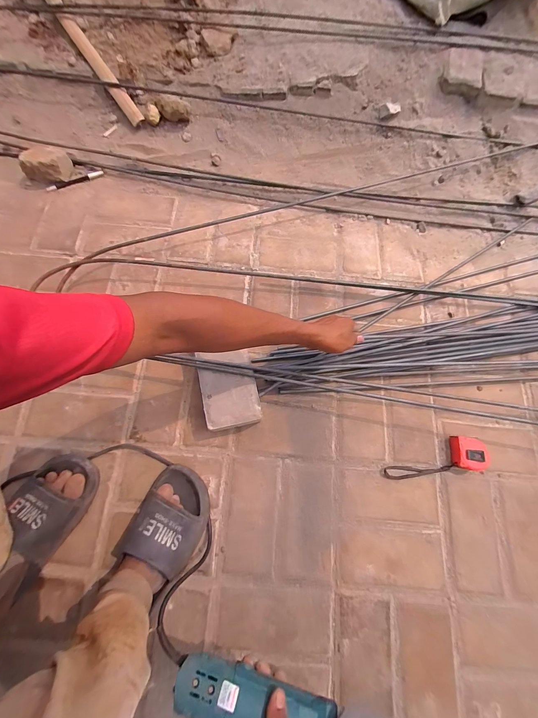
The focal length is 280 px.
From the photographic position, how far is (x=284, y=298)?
66.0 cm

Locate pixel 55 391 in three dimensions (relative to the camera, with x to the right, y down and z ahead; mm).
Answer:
(-449, 69, 581)

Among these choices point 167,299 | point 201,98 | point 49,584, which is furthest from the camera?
point 201,98

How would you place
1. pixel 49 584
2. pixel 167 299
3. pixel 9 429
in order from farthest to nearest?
1. pixel 9 429
2. pixel 49 584
3. pixel 167 299

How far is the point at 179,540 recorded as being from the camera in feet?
1.49

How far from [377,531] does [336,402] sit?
248mm

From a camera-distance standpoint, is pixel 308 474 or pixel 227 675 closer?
pixel 227 675

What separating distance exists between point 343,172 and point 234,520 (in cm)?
89.8

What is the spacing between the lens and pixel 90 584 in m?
0.48

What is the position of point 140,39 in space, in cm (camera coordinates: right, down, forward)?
(-34.9, -86.4, 76.0)

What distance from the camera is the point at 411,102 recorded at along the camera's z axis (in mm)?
798

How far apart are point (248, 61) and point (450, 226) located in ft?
2.32

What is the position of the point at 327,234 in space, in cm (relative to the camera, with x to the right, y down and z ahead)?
(14.9, -31.5, 71.7)

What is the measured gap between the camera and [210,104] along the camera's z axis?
772 millimetres

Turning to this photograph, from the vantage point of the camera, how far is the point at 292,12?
0.80 m

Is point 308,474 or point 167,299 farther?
point 308,474

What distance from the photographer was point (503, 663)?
0.48 meters

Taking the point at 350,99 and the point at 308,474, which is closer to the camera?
the point at 308,474

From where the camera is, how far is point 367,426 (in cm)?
58.0

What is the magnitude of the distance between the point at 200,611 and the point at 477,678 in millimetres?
479

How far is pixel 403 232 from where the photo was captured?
0.74 metres

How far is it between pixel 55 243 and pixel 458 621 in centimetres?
113.7

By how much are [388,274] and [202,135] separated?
63.4 centimetres
